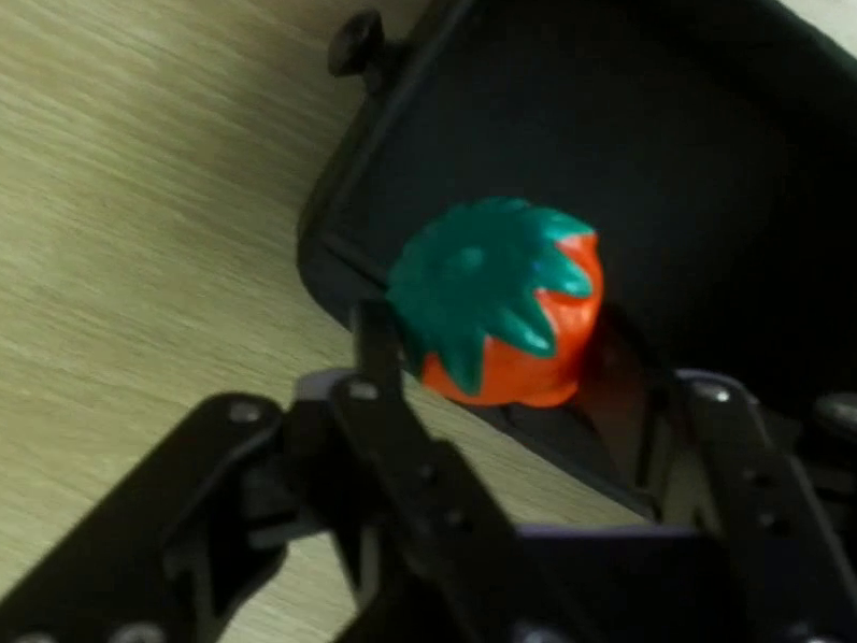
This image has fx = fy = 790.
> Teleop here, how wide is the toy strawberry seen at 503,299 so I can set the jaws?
Probably around 4.3 cm.
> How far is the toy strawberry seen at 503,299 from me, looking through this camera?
Looks like 15.2 cm.
